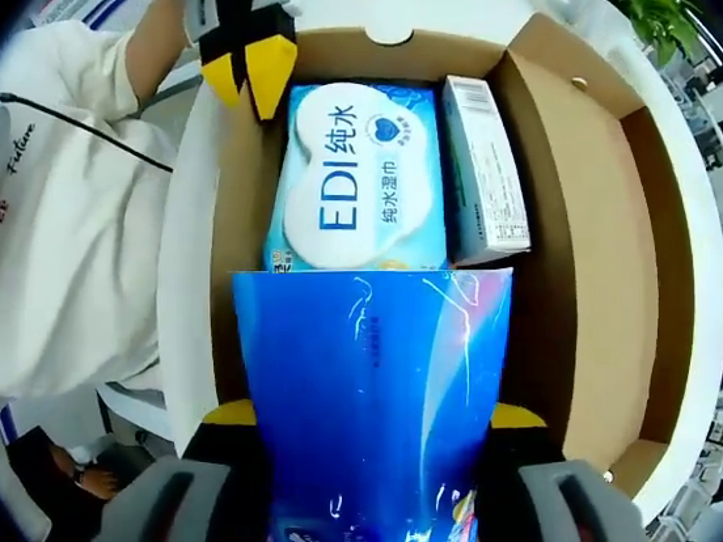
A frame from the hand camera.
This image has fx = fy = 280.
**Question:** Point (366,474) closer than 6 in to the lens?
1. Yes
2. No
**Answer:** 1.

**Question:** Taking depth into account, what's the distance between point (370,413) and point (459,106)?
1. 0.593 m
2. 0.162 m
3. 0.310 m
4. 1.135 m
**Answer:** 2.

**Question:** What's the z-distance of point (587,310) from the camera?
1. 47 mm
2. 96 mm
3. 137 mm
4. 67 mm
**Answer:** 2.

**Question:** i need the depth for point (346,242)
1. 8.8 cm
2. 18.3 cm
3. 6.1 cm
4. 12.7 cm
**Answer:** 4.

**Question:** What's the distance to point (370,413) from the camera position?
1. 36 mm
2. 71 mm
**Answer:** 2.

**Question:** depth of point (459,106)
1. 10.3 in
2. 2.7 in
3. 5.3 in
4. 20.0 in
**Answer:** 3.

